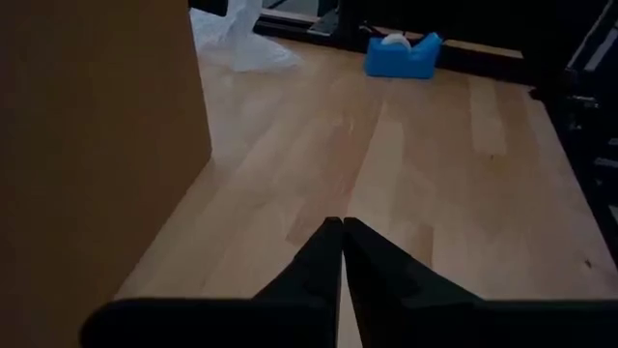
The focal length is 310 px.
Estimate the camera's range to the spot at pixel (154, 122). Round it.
0.24 metres.
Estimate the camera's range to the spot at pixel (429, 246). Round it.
0.28 metres.
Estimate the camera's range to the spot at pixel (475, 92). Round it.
0.53 metres.
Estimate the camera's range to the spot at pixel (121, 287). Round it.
0.24 metres.
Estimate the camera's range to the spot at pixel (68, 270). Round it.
0.18 metres.
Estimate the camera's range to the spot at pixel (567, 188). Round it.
0.36 metres.
